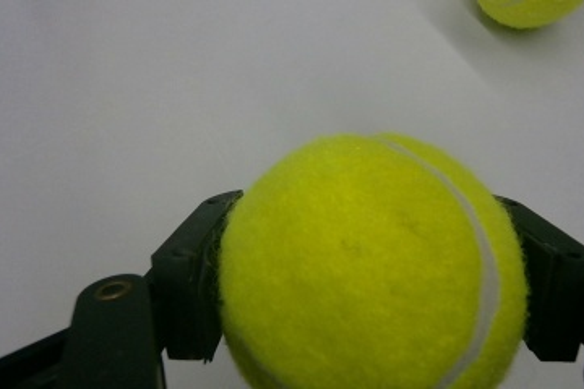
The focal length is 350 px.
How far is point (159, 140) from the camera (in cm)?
17.6
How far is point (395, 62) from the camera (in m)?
0.198
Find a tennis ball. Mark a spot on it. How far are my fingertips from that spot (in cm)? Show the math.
Where the fingertips would meet: at (356, 221), depth ≈ 11.2 cm
Tennis ball: at (373, 279), depth ≈ 6.1 cm
Ahead = object depth − fingertip depth = 6.1 − 11.2 = -5.1 cm
Right of the fingertips ≈ -0.1 cm
Down from the fingertips ≈ 0.6 cm
Total distance = √(ahead² + right² + down²) = √((-5.1)² + (-0.1)² + 0.6²) = 5.1 cm
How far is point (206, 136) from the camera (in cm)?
17.8
